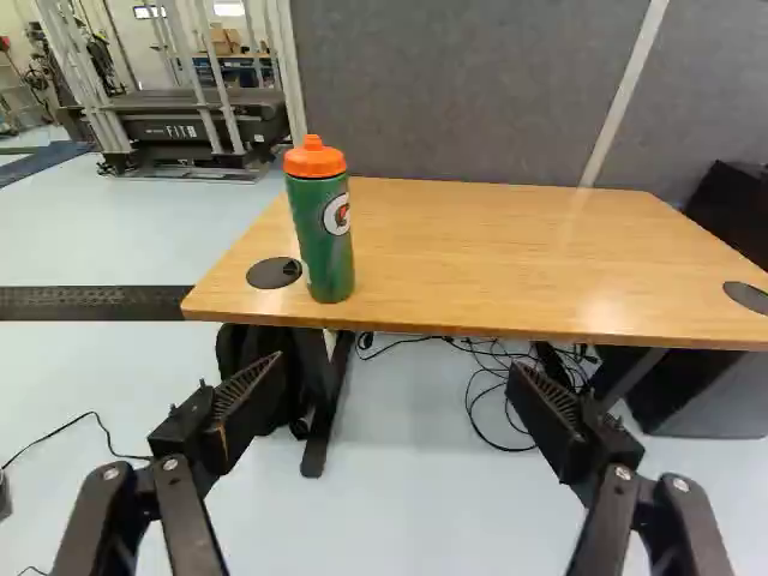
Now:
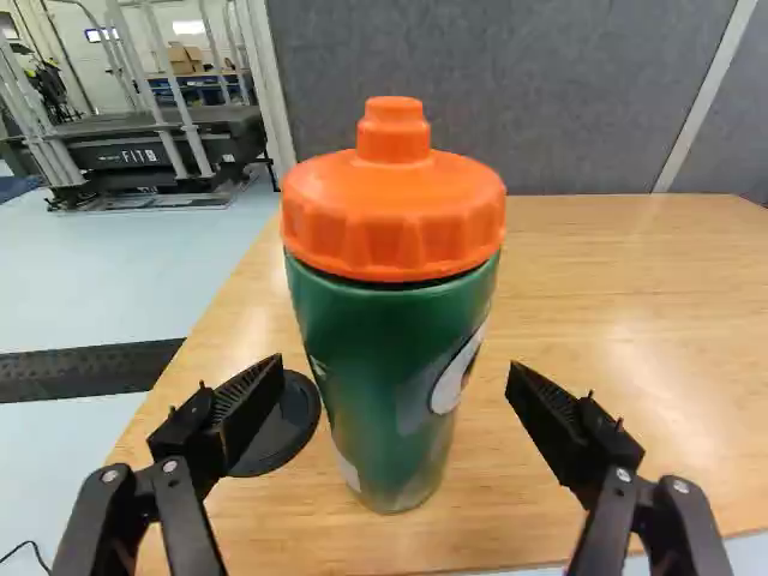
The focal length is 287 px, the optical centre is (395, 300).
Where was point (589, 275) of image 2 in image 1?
[479, 229]
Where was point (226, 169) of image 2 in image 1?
[256, 148]
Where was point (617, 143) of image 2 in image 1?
[545, 145]
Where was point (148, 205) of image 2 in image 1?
[185, 176]
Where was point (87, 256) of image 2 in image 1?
[133, 215]
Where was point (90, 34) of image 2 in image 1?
[138, 10]
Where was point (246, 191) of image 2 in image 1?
[272, 169]
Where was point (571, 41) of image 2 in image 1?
[504, 70]
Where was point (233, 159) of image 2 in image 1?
[263, 139]
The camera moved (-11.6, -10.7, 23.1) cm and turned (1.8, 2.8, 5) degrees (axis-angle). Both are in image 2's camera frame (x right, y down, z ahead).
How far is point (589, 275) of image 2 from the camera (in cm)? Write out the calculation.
In image 1: (479, 229)
Lens distortion: small
Corrected for the turn = (479, 229) rotated by (-1.8, -2.8, -5) degrees = (457, 233)
Shift in x = 457 − 589 = -132 px
Pixels from centre = 457 − 395 = 62 px
Depth = (focal length × move right − pixels from centre × move ahead) / shift = (287 × (-11.6) − 62 × 23.1) / (-132) = (-3329.2 − 1432.2) / (-132) = -4761.4 / (-132) = 36.1 cm
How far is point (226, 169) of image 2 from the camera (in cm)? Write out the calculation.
In image 1: (256, 148)
Lens distortion: small
Corrected for the turn = (256, 148) rotated by (-1.8, -2.8, -5) degrees = (228, 169)
Shift in x = 228 − 226 = 2 px, too small to triangulate
Depth by eye ≈ 233.8 cm
